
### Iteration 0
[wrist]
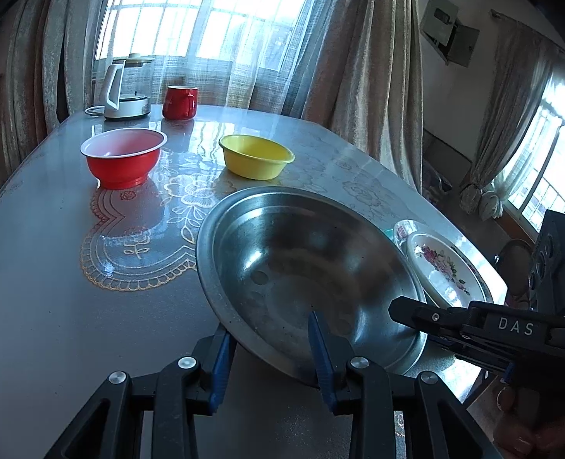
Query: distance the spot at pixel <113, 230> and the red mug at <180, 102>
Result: Around 43.8 centimetres.
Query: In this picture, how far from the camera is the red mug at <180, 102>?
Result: Around 48.2 centimetres.
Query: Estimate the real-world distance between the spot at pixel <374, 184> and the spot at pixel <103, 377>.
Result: Around 57.1 centimetres.
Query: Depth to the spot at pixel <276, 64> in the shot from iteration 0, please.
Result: Around 99.1 centimetres.

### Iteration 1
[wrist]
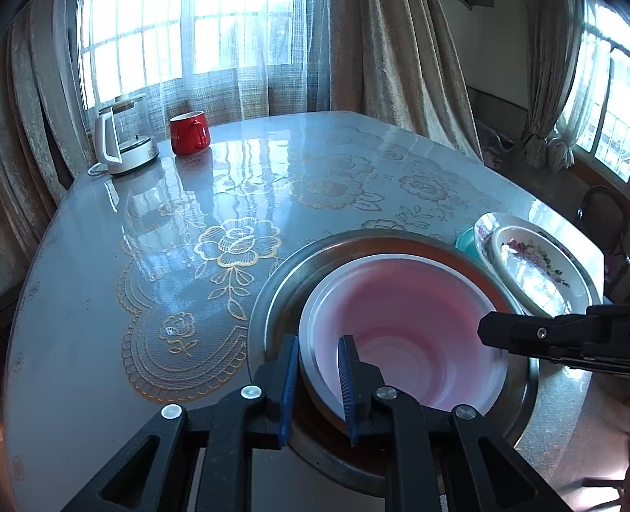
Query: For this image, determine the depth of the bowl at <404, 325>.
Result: Around 15.8 centimetres.
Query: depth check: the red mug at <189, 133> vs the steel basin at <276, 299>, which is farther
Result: The red mug.

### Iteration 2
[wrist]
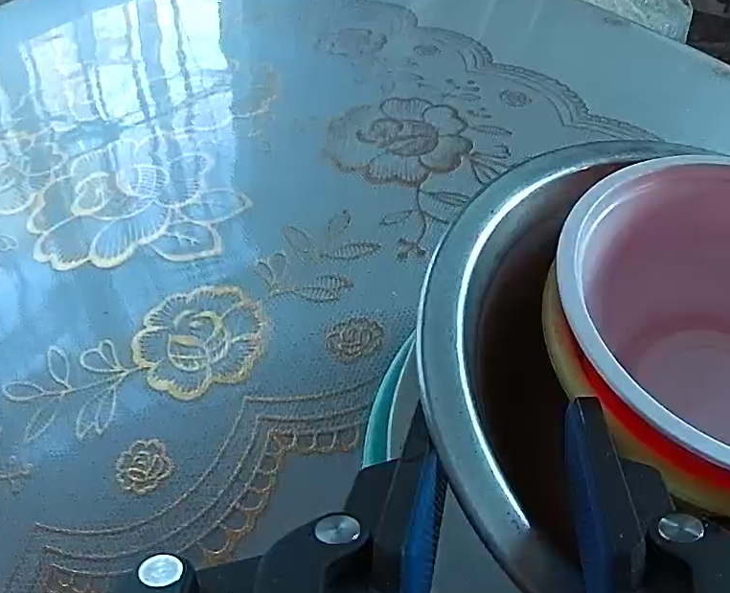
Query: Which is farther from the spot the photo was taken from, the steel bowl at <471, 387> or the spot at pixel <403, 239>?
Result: The spot at pixel <403, 239>.
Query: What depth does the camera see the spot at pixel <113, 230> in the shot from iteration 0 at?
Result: Around 18.7 centimetres.
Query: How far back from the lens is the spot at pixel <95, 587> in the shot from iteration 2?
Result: Around 15.8 centimetres.
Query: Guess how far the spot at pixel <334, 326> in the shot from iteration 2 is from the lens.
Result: Around 23.0 centimetres.
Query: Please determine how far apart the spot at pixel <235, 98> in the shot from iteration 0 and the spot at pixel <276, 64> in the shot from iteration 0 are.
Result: Around 28.2 centimetres.
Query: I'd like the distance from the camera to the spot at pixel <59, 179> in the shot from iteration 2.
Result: Around 31.1 centimetres.
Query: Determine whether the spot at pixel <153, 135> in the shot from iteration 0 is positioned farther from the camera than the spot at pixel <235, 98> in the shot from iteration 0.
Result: No.
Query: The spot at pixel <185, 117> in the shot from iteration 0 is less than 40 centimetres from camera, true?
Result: No.
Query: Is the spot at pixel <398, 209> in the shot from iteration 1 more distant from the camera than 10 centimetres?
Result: Yes.
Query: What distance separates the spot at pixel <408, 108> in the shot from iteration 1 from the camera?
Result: Around 95.7 centimetres.
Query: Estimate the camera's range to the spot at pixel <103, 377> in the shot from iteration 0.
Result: Around 9.1 centimetres.
